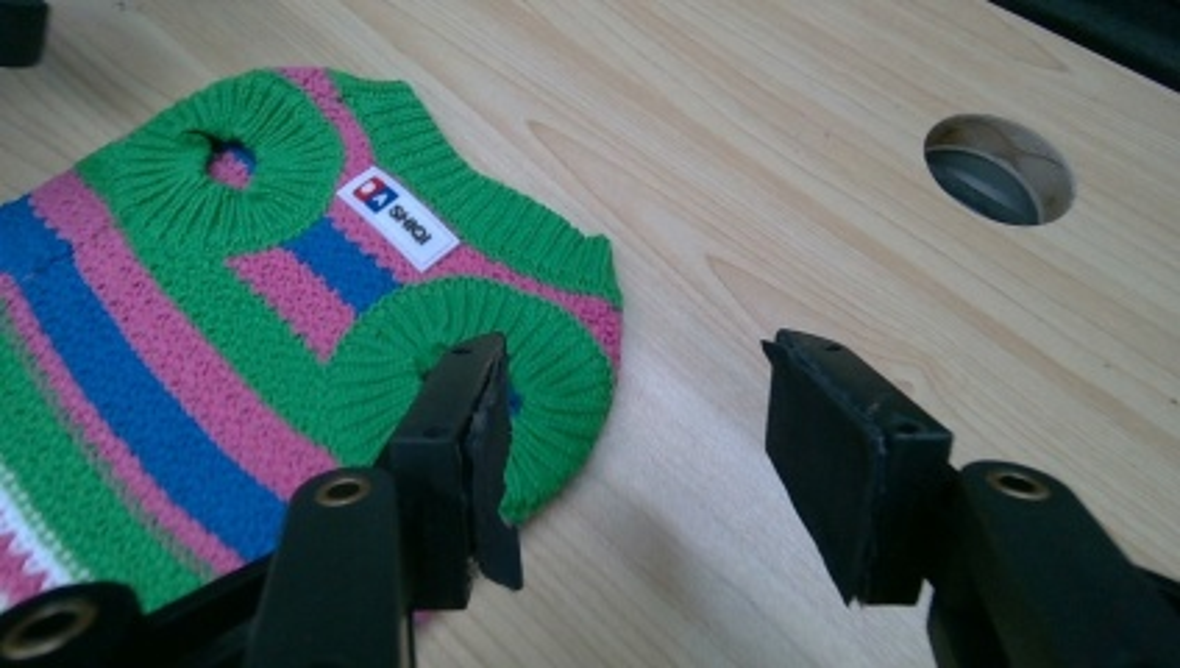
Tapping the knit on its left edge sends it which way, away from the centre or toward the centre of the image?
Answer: Toward the centre.
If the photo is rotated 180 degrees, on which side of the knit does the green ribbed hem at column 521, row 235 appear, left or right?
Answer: Left.
